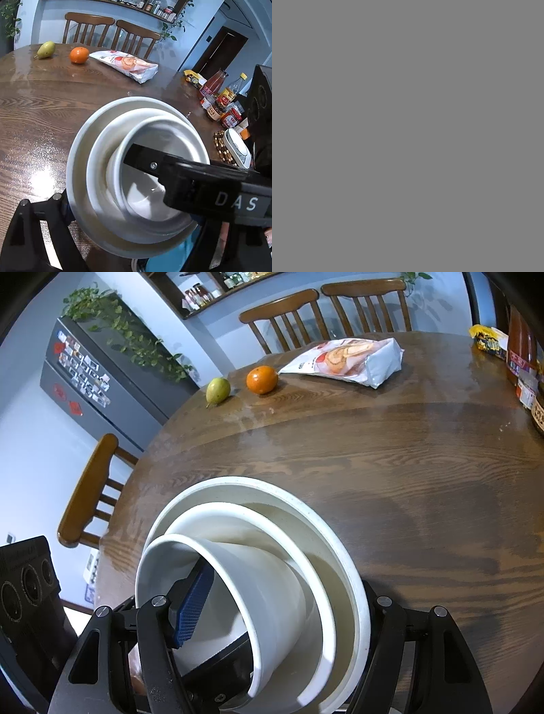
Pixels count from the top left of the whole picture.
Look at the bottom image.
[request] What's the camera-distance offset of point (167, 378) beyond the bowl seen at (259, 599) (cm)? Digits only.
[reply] 96.8
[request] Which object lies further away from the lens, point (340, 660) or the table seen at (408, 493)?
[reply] table seen at (408, 493)
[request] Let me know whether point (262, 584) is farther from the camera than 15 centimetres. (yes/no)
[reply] No
